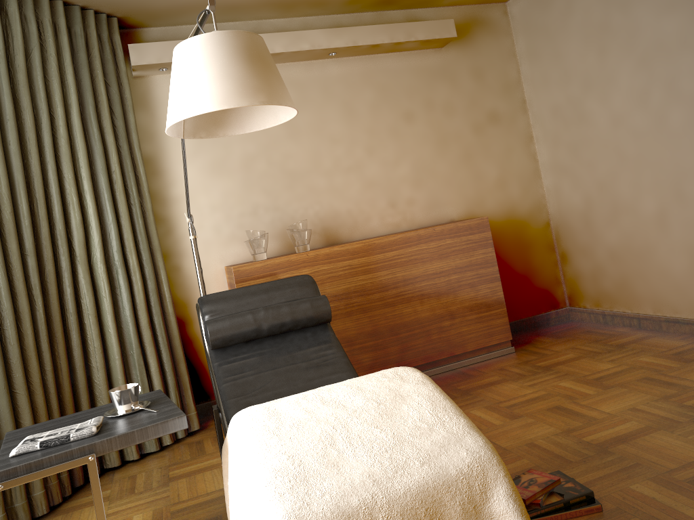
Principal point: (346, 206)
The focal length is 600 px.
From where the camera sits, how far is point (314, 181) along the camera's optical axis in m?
4.03

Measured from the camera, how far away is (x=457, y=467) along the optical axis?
1462mm

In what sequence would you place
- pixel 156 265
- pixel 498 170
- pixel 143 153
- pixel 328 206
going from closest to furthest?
pixel 156 265 → pixel 143 153 → pixel 328 206 → pixel 498 170

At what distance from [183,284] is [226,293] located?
3.17 ft

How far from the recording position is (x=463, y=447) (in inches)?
59.5

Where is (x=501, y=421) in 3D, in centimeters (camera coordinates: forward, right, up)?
(270, 70, -97)

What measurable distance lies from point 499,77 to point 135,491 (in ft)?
11.8

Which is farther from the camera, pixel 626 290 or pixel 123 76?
pixel 626 290

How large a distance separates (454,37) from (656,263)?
1984 millimetres

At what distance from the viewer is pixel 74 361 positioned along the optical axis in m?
2.96

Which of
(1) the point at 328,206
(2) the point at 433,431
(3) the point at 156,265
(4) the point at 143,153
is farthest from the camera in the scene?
(1) the point at 328,206

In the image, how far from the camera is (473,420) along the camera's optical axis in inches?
109

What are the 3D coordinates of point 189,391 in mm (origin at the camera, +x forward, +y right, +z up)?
(3418, -900, -1056)

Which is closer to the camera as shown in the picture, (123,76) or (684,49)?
(684,49)

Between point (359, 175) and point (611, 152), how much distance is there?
1.65 metres

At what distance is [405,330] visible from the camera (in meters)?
3.65

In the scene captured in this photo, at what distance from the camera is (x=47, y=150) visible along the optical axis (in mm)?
2987

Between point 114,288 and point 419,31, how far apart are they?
256 centimetres

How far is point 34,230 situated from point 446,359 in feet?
8.02

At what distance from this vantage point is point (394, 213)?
13.7 feet

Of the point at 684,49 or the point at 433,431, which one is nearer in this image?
the point at 433,431

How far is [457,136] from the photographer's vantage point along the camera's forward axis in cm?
438

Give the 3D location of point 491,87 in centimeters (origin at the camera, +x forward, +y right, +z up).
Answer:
(451, 109, 90)
